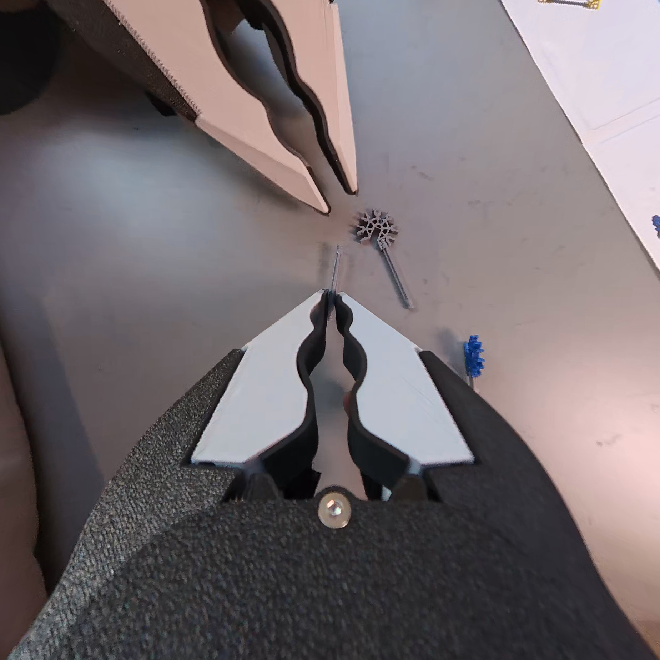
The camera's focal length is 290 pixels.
the grey rod @ <394, 275> vs the surface at <371, 543>, which is further away Answer: The grey rod @ <394, 275>.
From where this photo was taken, how far away is the blue connector @ <474, 356>? Answer: Its depth is about 14 cm.
What distance separates the surface at <101, 342> from the grey rod @ <394, 275>? Answer: Roughly 17 cm.
